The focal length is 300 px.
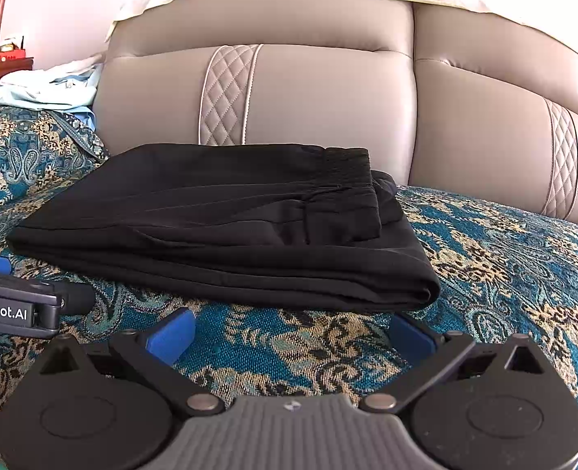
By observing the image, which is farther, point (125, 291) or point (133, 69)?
point (133, 69)

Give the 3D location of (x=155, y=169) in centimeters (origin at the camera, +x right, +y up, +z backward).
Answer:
(-15.2, 7.5, -31.8)

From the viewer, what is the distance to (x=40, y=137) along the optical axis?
1.346 ft

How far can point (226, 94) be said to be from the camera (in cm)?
47.6

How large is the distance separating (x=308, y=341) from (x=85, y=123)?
25.32 inches

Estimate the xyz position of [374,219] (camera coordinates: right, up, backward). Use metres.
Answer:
(0.051, 0.010, -0.178)

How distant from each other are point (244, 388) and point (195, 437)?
8.3 centimetres

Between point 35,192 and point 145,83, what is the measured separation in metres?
0.298

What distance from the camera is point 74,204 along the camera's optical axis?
0.734 feet

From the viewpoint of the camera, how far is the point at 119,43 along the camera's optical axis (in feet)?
1.730

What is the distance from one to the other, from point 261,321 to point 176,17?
645mm

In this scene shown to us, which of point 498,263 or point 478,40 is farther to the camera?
point 478,40

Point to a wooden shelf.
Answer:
(2, 67)

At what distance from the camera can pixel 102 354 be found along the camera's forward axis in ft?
0.238

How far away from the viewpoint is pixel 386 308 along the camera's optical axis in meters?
0.160

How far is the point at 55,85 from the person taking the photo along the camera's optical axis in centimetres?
49.8

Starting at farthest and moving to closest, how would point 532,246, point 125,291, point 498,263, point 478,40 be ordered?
point 478,40 > point 532,246 > point 498,263 > point 125,291

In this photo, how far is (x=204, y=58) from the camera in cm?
48.3
